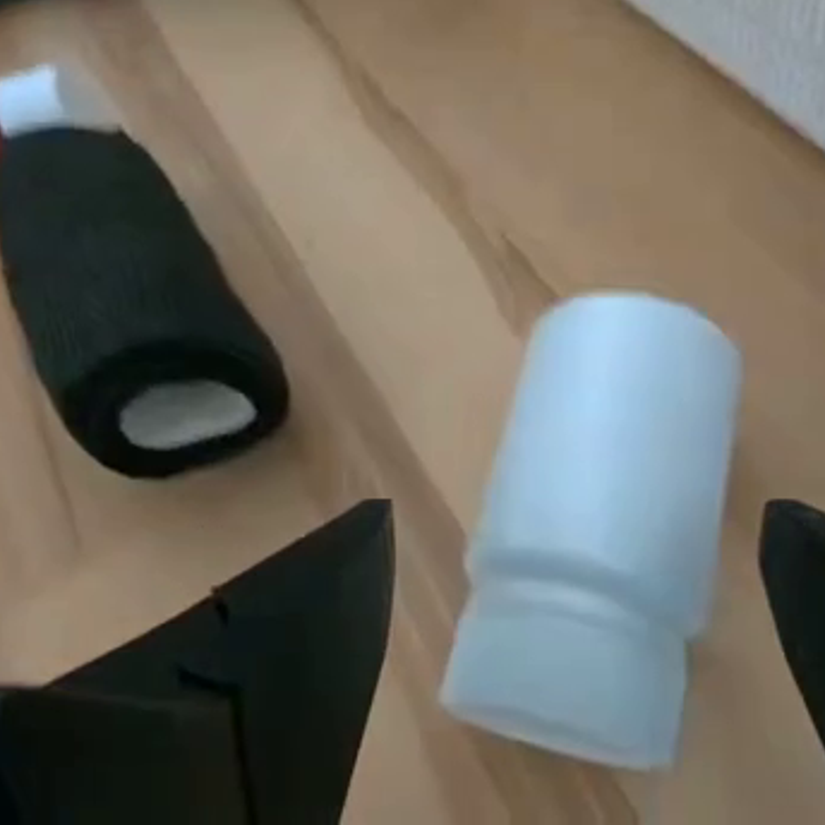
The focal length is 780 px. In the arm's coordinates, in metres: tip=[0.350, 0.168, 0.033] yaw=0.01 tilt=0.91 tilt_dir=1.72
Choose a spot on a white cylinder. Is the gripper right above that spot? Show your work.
White cylinder: pixel (605, 519)
Where the gripper would land: (578, 537)
Gap right in the picture ≈ 0.004 m
Gap up in the picture ≈ 0.003 m
Picture right, in the arm's axes = (cos(yaw), sin(yaw)) = (cos(0.01), sin(0.01)) = (1.000, 0.010)
Picture up, in the arm's axes = (-sin(yaw), cos(yaw)) = (-0.010, 1.000)
Move = gap right × picture right + gap up × picture up = 0.004 × (1.000, 0.010) + 0.003 × (-0.010, 1.000) = (0.004, 0.003) m
New position = tip + move = (0.350, 0.168) + (0.004, 0.003) = (0.354, 0.171) m
Length of the move = √(0.004² + 0.003²) = 0.005 m
Lined up (within 0.02 m)? 0.005 < 0.02, so yes
